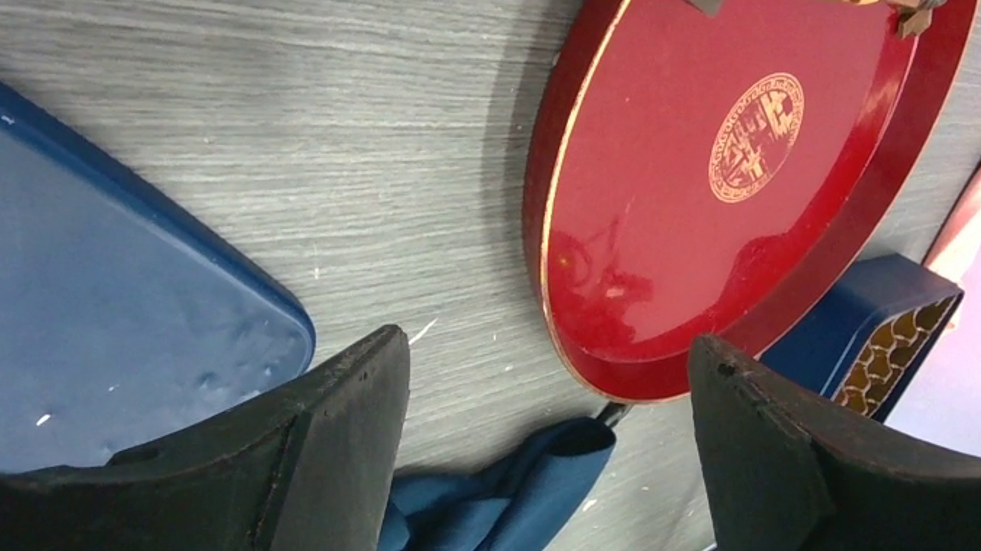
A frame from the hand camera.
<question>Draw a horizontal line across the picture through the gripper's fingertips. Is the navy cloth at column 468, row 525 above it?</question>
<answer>No</answer>
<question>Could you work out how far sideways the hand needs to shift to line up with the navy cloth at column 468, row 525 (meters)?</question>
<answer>0.039 m left</answer>
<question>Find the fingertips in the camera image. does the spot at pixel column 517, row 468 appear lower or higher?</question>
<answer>Lower</answer>
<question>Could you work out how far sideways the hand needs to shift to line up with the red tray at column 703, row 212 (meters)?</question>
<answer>0.080 m right</answer>
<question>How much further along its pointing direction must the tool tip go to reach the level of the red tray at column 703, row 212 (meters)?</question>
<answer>Approximately 0.148 m</answer>
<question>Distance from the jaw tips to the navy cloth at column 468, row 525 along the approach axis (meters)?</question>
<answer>Approximately 0.012 m</answer>
